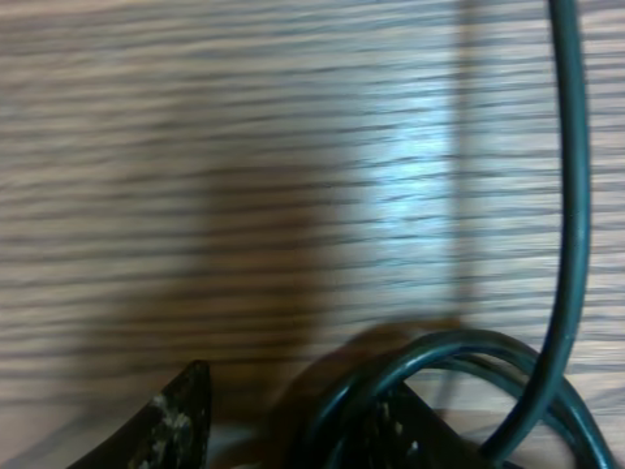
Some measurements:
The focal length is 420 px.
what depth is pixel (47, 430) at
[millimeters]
About 99mm
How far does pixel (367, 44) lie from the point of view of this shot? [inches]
About 3.7in
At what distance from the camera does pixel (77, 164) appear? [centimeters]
About 9.6cm
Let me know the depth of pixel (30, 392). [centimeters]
About 9.8cm
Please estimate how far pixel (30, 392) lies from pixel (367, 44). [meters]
About 0.114m
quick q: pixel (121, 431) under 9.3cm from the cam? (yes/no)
Yes
